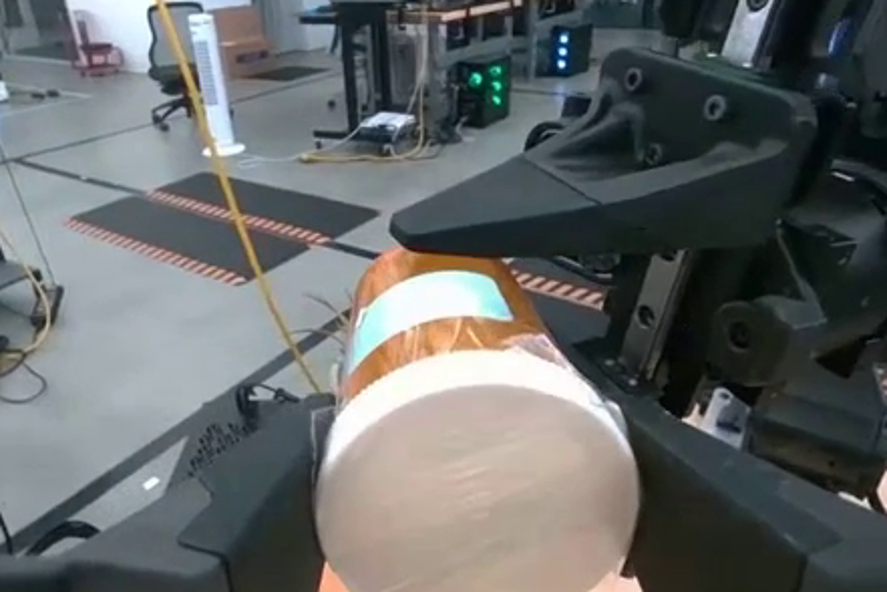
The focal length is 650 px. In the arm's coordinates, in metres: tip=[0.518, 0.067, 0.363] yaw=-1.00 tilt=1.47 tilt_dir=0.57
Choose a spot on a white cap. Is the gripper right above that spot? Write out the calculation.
White cap: at (477, 490)
Going straight down, the gripper lands at: (473, 425)
Gap right in the image: about -0.002 m
Gap up in the image: about -0.023 m
Image right, in the arm's axes = (cos(yaw), sin(yaw)) = (cos(-1.00), sin(-1.00)) = (0.540, -0.841)
Image up, in the arm's axes = (-sin(yaw), cos(yaw)) = (0.841, 0.540)
Move = gap right * image right + gap up * image up = -0.002 * (0.540, -0.841) + (-0.023) * (0.841, 0.540) = (-0.020, -0.011) m
Target = tip + move = (0.518, 0.067) + (-0.020, -0.011) = (0.498, 0.056) m
Length of the move = sqrt((-0.020)^2 + (-0.011)^2) = 0.023 m
Lined up (within 0.02 m)? 0.023 >= 0.02, so no
